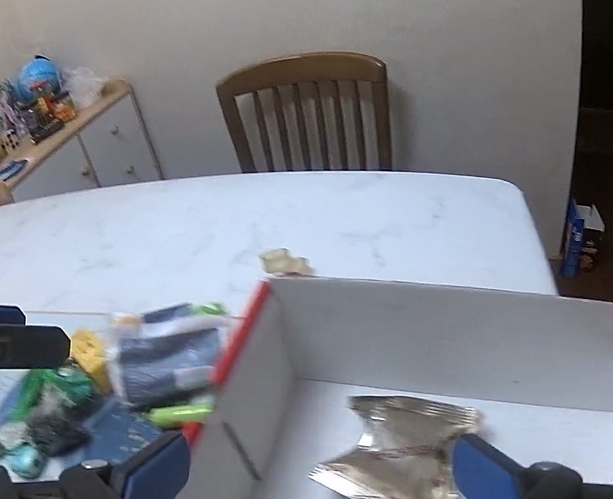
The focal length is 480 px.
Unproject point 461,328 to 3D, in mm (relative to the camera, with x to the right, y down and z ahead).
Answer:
(104, 51, 310)

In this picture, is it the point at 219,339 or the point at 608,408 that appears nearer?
the point at 608,408

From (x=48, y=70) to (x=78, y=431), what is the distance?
4.327ft

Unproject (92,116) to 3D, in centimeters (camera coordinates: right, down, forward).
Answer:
(-58.6, -38.5, 121.5)

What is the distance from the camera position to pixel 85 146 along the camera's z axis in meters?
1.19

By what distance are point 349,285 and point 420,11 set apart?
1.05m

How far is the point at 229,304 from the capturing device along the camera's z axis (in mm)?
493

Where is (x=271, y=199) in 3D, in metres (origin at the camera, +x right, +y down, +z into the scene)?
(-0.048, -0.068, 0.654)

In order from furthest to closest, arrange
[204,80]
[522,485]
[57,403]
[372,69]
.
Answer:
[204,80]
[372,69]
[57,403]
[522,485]

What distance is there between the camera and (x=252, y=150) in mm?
1374

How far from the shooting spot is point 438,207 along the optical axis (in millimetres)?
568

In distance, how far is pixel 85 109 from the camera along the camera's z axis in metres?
1.28

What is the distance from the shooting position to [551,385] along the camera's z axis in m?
0.31

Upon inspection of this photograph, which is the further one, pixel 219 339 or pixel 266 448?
pixel 219 339

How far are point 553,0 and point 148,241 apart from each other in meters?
1.10

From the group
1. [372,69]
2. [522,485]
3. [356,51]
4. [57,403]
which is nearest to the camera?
[522,485]

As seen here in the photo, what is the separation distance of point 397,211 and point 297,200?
13.7cm

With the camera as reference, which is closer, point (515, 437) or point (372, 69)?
point (515, 437)

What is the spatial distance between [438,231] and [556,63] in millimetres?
898

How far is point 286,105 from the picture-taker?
51.06 inches

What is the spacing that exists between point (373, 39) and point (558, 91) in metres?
0.51

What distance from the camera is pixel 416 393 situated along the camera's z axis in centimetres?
35.9

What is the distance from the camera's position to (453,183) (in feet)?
2.00
